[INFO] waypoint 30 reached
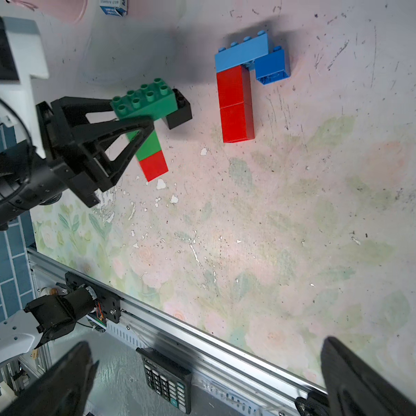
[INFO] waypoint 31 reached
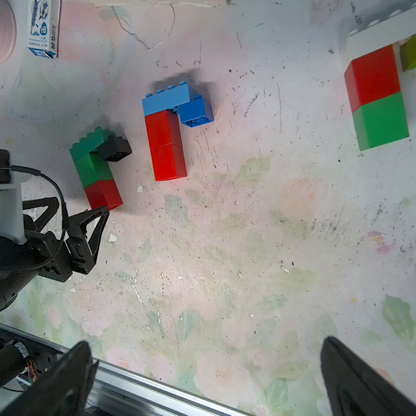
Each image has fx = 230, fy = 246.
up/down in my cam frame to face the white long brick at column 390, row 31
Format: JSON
{"value": "up"}
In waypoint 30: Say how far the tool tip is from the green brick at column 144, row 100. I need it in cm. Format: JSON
{"value_cm": 22.6}
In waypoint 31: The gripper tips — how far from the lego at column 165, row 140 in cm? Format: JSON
{"value_cm": 24.7}
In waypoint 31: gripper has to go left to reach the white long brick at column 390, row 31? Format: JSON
{"value": false}
